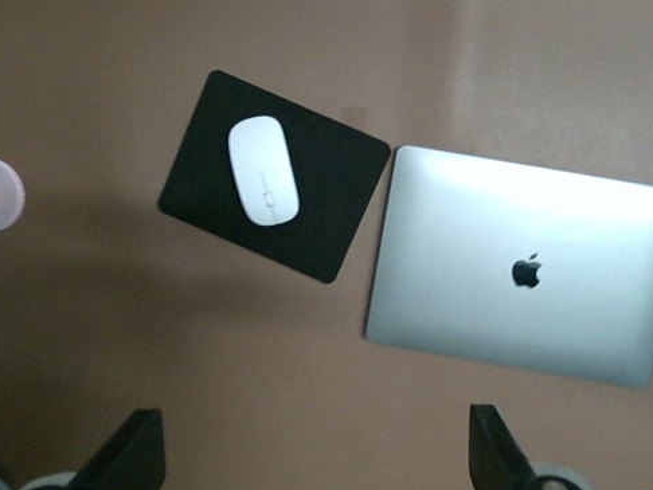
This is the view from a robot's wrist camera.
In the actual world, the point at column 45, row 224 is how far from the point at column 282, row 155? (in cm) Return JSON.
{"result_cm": 27.8}
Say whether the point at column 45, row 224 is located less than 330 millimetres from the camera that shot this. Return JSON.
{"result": false}
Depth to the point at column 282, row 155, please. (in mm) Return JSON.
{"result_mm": 530}
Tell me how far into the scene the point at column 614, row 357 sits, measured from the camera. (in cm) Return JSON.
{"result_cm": 53.4}
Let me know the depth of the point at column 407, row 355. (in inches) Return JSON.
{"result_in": 22.2}
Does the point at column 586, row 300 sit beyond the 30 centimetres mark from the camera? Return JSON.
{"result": true}
